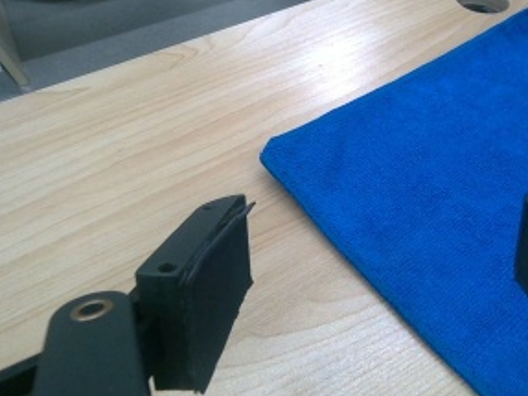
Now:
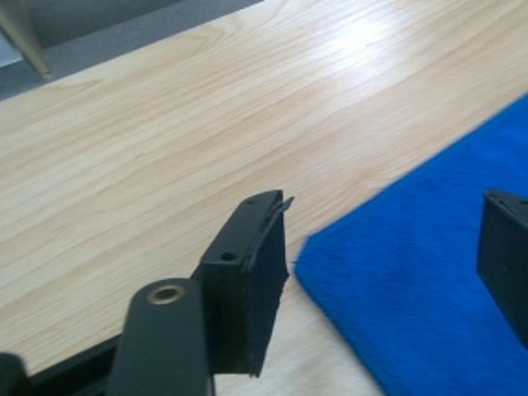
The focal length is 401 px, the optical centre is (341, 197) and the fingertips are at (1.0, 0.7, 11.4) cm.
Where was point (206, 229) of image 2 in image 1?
[175, 208]
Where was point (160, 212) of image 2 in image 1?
[137, 195]
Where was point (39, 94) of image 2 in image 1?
[33, 98]
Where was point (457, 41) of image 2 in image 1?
[393, 64]
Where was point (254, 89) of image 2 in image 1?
[222, 98]
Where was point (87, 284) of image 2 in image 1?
[73, 249]
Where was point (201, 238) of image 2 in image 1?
[169, 215]
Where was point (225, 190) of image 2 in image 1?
[192, 178]
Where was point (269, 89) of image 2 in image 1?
[235, 98]
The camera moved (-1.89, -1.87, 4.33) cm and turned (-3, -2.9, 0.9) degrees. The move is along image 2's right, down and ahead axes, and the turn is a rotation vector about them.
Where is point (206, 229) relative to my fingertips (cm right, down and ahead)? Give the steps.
Same point in image 1: (175, 208)
Lens distortion: small
With the camera's turn undone = (175, 208) rotated by (3, 2.9, -0.9) degrees = (198, 189)
Disparity in y = 189 - 229 = -40 px
Pixels from centre = 189 - 197 = -8 px
Depth = (focal length * move down - pixels from centre * move ahead) / disparity = (401 * (-1.87) - (-8) * 4.33) / (-40) = (-749.87 - (-34.64)) / (-40) = -715.23 / (-40) = 17.9 cm
Right of the camera = (x - centre x) * depth / focal length = (206 - 341) * 17.9 / 401 = -6.0 cm
Down from the camera = (y - centre y) * depth / focal length = (229 - 197) * 17.9 / 401 = 1.4 cm
From the fingertips = (right, down, depth) - fingertips = (-6.0, 1.4, 17.9) - (1.0, 0.7, 11.4) = (-7.0, 0.7, 6.5) cm
Between the fingers? no
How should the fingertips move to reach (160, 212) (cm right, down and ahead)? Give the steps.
Same point in image 1: (137, 195)
Lens distortion: small
With the camera's turn undone = (137, 195) rotated by (3, 2.9, -0.9) degrees = (161, 177)
Disparity in y = 177 - 212 = -35 px
Pixels from centre = 177 - 197 = -20 px
Depth = (focal length * move down - pixels from centre * move ahead) / disparity = (401 * (-1.87) - (-20) * 4.33) / (-35) = (-749.87 - (-86.6)) / (-35) = -663.27 / (-35) = 19.0 cm
Right of the camera = (x - centre x) * depth / focal length = (160 - 341) * 19.0 / 401 = -8.6 cm
Down from the camera = (y - centre y) * depth / focal length = (212 - 197) * 19.0 / 401 = 0.7 cm
From the fingertips = (right, down, depth) - fingertips = (-8.6, 0.7, 19.0) - (1.0, 0.7, 11.4) = (-9.6, 0.0, 7.6) cm
Between the fingers? no
